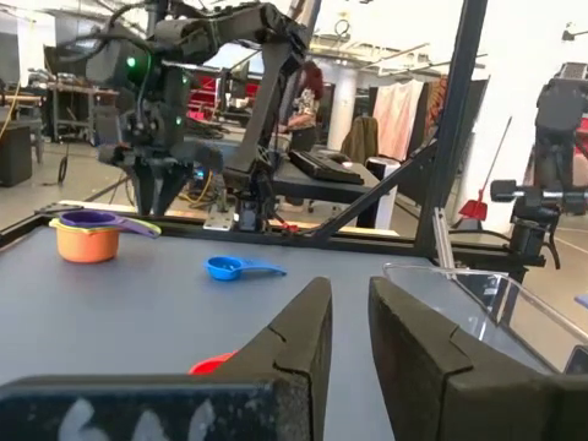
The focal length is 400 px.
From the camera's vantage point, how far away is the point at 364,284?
2.044 feet

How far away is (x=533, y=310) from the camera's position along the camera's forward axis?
0.540 meters

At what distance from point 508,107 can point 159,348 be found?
13.456ft

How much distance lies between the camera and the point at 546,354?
47.0 centimetres

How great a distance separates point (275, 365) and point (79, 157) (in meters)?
5.870

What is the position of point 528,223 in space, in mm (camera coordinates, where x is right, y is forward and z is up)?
(489, 799, -6)

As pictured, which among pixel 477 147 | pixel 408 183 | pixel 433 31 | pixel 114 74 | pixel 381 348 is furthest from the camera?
pixel 433 31

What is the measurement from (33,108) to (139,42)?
4.894 m

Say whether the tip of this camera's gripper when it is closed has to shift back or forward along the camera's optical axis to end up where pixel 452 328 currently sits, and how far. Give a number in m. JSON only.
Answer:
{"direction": "back", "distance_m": 0.036}

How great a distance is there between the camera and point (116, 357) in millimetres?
396

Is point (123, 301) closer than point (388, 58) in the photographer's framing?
Yes

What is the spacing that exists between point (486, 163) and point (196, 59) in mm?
3902

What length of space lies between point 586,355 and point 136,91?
0.630 m

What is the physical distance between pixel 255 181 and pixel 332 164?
22.44 inches

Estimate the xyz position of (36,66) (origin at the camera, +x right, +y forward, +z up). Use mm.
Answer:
(-2777, 4414, 1659)

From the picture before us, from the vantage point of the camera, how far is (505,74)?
366.1 centimetres

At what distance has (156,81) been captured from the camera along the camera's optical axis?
1.722 ft

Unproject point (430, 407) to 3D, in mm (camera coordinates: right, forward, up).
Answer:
(22, 63, -30)

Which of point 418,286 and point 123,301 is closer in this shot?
point 123,301

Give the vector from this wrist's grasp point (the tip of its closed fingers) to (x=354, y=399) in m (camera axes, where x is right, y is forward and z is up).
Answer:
(0.041, 0.256, -0.147)

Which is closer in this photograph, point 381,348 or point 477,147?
point 381,348

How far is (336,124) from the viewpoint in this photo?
4.558m

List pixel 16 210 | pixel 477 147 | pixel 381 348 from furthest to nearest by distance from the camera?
pixel 477 147 > pixel 16 210 > pixel 381 348

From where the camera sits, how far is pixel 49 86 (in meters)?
4.522

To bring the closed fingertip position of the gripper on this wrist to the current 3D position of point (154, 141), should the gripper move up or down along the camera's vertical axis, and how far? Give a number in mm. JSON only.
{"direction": "up", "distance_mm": 123}

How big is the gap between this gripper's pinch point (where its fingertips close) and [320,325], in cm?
3.5

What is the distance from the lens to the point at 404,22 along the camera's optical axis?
4.426 m
